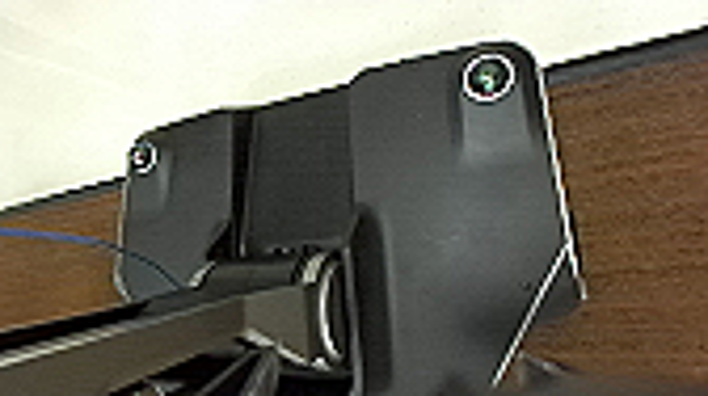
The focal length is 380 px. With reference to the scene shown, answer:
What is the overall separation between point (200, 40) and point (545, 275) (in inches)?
36.98

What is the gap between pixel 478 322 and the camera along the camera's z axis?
1.320 feet

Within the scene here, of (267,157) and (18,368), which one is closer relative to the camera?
(18,368)

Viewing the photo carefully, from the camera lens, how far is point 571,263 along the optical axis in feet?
1.266

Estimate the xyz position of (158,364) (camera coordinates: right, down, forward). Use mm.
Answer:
(-114, 97, 222)

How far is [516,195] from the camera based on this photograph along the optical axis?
41.1 cm

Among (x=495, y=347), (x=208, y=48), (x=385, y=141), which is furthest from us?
(x=208, y=48)

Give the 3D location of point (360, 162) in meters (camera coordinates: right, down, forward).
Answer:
(0.009, -0.045, 0.480)

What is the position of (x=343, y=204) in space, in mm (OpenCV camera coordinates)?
(-13, 9, 509)

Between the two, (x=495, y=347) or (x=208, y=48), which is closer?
(x=495, y=347)

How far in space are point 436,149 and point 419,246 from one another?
0.380 ft

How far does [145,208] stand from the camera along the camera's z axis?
2.039ft

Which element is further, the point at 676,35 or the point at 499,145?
the point at 676,35

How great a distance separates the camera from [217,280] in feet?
1.360

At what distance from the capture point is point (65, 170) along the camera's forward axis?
1103 mm

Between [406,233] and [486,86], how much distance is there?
0.190 m

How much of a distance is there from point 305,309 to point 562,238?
26.9 cm

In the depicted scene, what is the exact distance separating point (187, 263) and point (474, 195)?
41.8cm

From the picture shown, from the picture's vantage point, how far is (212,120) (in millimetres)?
595

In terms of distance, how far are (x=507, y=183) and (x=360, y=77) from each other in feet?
0.744

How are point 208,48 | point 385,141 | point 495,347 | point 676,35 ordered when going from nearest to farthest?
point 495,347
point 385,141
point 676,35
point 208,48

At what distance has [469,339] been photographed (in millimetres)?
403

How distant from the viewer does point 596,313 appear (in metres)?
0.551
